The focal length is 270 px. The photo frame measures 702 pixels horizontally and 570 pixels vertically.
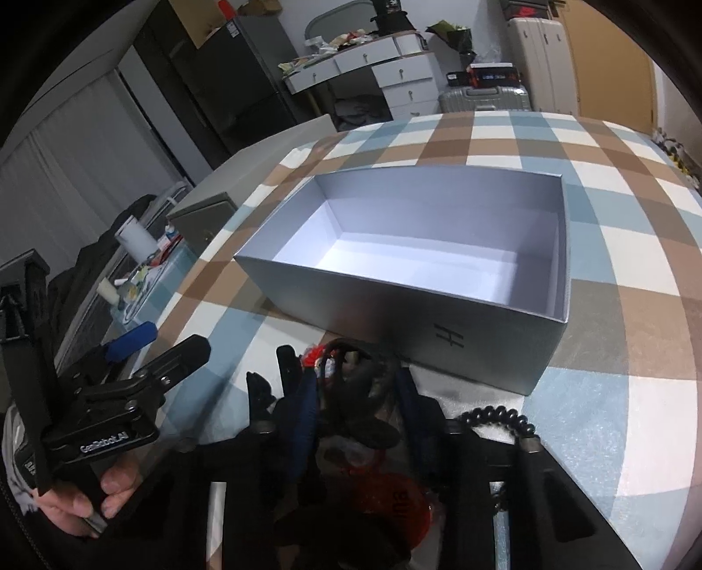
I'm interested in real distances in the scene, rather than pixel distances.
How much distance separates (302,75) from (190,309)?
5.977 feet

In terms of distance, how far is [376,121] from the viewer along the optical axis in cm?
156.5

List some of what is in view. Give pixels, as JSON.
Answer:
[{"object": "black coil tie", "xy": [496, 417]}]

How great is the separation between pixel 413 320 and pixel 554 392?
8.2cm

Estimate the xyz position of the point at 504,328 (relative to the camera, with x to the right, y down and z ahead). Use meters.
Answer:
(0.048, 0.008, 0.080)

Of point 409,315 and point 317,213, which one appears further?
point 317,213

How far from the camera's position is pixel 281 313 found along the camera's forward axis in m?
0.21

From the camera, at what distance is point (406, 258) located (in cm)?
19.2

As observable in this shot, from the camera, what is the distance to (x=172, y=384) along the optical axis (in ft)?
0.37

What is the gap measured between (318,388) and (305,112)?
2.14m

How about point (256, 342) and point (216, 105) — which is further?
point (216, 105)

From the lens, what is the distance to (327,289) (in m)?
0.13

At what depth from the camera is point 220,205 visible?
1.426 feet

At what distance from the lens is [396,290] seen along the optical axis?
3.81 inches

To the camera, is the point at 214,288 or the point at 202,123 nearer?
the point at 214,288

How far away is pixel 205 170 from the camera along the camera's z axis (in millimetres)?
2351

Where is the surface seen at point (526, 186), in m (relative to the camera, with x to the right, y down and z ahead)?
(0.092, -0.065, 0.118)

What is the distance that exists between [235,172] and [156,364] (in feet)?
1.65
